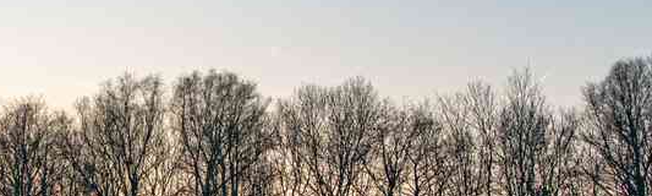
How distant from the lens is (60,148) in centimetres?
7033

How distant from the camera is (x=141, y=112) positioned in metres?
69.2

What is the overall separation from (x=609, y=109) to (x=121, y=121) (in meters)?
25.1

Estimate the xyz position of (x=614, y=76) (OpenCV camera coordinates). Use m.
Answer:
(13.80, -1.03, 64.05)

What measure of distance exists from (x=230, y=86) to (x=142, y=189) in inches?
298

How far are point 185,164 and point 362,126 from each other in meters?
9.72

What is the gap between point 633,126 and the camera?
63.1m

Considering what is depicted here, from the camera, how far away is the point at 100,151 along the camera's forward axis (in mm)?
69572

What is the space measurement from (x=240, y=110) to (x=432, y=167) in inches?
411

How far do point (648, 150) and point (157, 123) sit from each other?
25086 millimetres

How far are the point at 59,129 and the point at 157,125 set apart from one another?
227 inches

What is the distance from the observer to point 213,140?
68.0 meters

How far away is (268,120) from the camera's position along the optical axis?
6918cm

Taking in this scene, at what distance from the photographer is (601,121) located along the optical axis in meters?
64.0

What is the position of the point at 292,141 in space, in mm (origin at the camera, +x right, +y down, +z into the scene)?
(-1746, 2284, 68256)

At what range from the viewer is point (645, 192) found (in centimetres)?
6292

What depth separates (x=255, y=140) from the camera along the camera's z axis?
2682 inches

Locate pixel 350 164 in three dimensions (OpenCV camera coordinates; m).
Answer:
(1.23, 3.42, 66.81)
